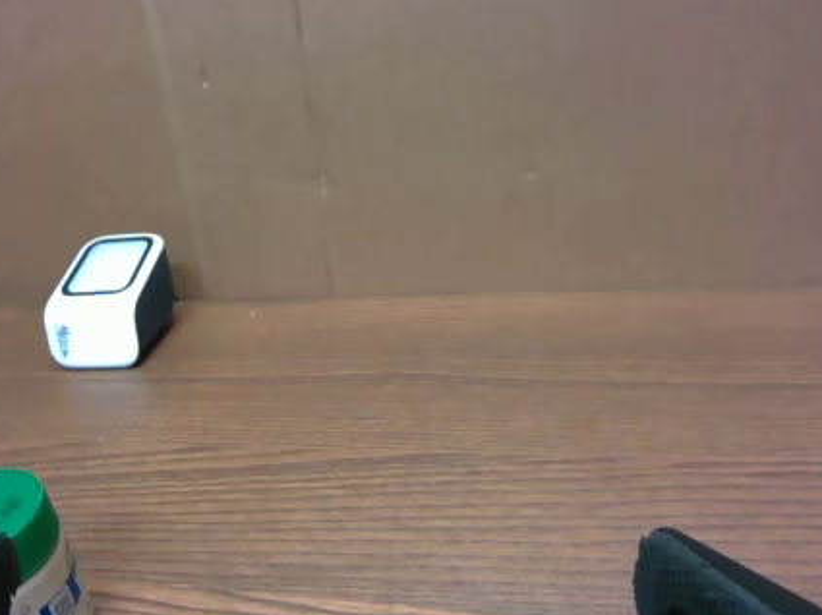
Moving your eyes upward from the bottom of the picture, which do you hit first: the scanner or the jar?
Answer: the jar
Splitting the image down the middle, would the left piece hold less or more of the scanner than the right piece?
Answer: more
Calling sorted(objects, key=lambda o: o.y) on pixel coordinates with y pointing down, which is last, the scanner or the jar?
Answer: the jar
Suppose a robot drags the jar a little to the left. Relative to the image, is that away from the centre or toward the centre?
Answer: away from the centre
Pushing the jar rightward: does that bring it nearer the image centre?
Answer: yes
